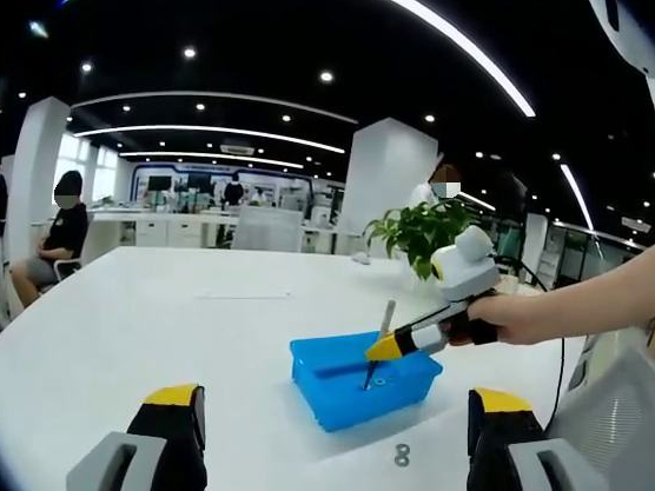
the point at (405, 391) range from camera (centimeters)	24
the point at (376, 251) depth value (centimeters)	256
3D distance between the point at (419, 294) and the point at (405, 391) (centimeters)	59
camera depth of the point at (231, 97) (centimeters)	310
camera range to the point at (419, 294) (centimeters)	79
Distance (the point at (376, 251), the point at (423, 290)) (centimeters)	174
